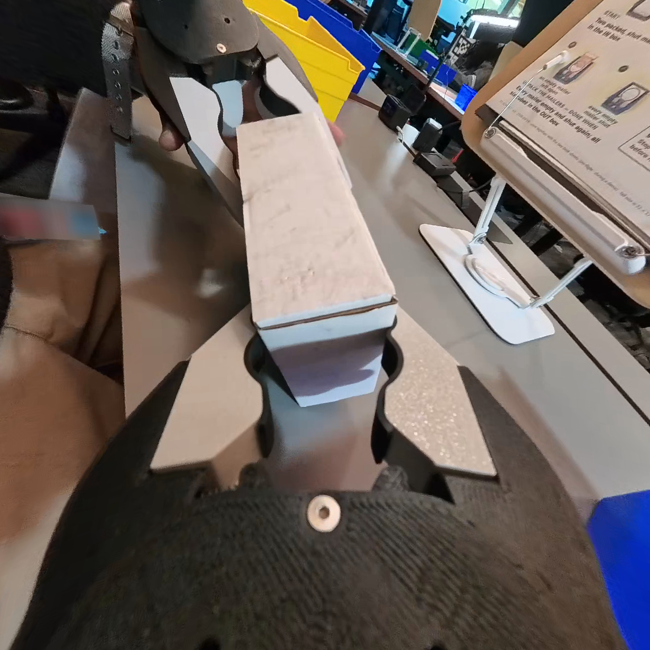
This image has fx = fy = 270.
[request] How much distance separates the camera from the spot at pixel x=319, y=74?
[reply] Roughly 42.6 centimeters
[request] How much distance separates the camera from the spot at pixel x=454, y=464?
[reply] Roughly 6.2 centimeters
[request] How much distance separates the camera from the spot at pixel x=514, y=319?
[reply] Roughly 38.4 centimeters
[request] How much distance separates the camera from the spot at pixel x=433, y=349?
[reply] Roughly 9.7 centimeters
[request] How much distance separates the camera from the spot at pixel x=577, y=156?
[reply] Roughly 26.7 centimeters
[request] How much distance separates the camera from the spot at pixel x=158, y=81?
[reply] Roughly 16.6 centimeters
